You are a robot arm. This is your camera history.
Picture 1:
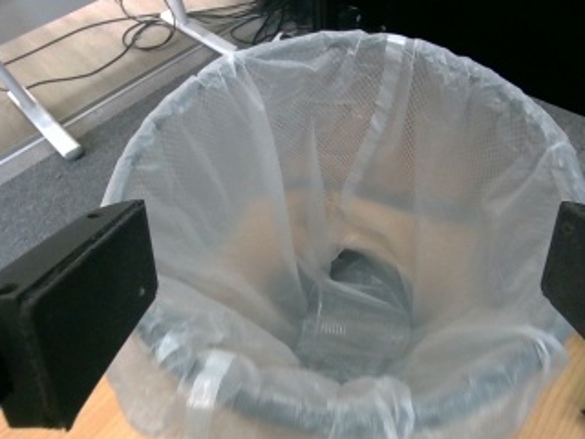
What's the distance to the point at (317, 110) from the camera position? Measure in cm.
About 29.4 cm.
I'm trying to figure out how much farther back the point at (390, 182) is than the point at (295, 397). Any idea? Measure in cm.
About 20.0 cm.
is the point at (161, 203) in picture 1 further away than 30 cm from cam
No.
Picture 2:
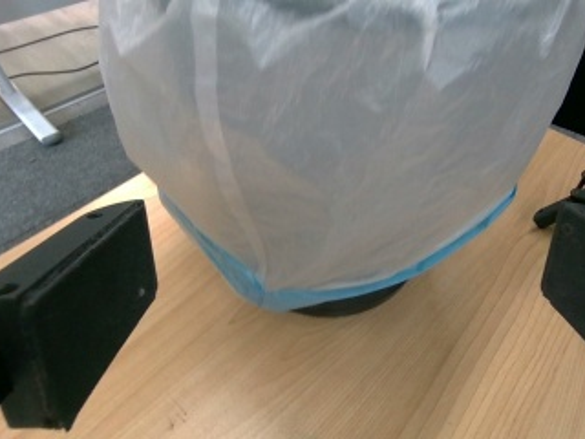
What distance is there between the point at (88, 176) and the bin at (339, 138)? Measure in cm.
About 143.1 cm.
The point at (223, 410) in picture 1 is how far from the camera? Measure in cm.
About 14.0 cm.
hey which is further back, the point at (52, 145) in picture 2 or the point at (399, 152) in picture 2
The point at (52, 145) in picture 2.
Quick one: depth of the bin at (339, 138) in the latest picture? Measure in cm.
About 13.8 cm.
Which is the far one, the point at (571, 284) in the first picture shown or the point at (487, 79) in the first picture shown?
The point at (487, 79) in the first picture shown.
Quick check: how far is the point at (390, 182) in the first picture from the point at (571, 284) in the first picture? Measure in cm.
About 26.3 cm.
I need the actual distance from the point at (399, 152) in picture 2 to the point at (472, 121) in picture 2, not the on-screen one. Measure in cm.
About 3.0 cm.
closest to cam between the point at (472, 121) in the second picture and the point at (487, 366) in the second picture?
The point at (472, 121) in the second picture.
